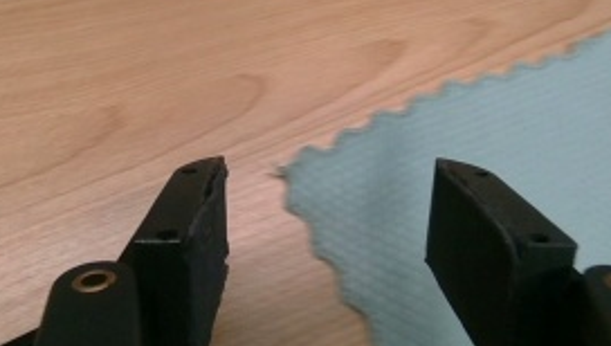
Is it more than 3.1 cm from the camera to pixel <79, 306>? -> Yes.
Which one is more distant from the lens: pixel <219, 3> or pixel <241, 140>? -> Pixel <219, 3>.
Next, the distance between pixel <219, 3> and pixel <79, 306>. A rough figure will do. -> ~12 cm.
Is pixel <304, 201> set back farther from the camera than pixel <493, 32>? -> No.
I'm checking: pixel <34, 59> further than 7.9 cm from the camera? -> Yes.
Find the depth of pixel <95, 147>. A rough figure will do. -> ~13 cm.
